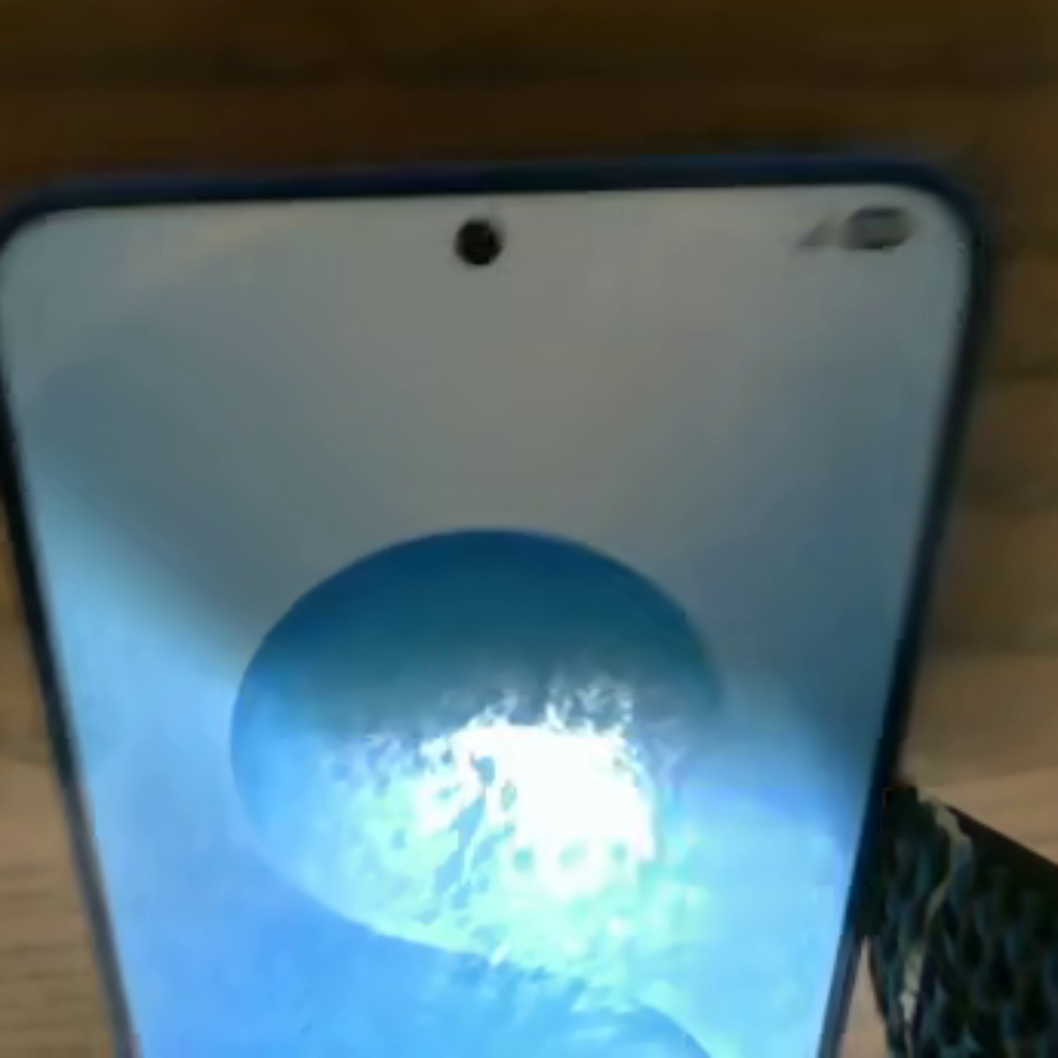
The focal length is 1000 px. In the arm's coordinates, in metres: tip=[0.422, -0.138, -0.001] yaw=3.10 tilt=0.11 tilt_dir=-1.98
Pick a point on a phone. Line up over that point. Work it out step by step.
Phone: pixel (475, 441)
Going straight down, the gripper lands at: (388, 858)
Error right in the image: about 0.006 m
Error up in the image: about 0.041 m
Image right, in the arm's axes = (cos(yaw), sin(yaw)) = (cos(3.10), sin(3.10)) = (-0.999, 0.042)
Image up, in the arm's axes = (-sin(yaw), cos(yaw)) = (-0.042, -0.999)
Move = error right * image right + error up * image up = 0.006 * (-0.999, 0.042) + 0.041 * (-0.042, -0.999) = (-0.008, -0.041) m
Target = tip + move = (0.422, -0.138) + (-0.008, -0.041) = (0.414, -0.179) m
Distance to move = sqrt((-0.008)^2 + (-0.041)^2) = 0.042 m
Already lined up (within 0.02 m)? 0.042 >= 0.02, so no
